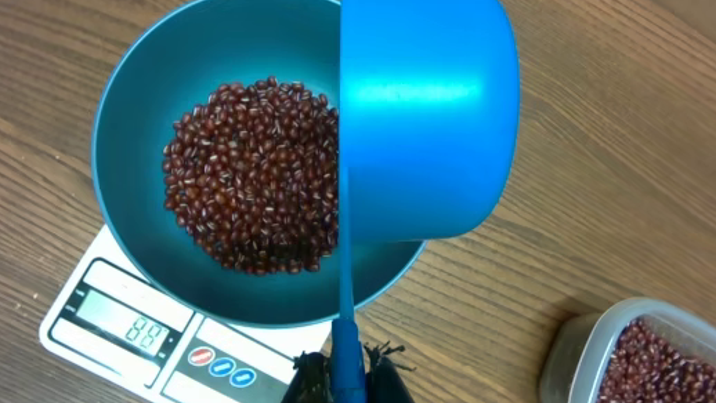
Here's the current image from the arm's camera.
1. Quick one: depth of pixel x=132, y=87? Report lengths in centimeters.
Around 22 centimeters.
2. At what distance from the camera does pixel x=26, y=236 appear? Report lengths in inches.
The camera is 11 inches from pixel x=26, y=236.
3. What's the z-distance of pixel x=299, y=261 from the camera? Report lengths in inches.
That's 10 inches.
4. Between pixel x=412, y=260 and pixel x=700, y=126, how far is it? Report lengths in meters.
Roughly 0.35 meters.
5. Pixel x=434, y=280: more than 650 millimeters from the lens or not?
No
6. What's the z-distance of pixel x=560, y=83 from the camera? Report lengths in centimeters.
About 38 centimeters from the camera.
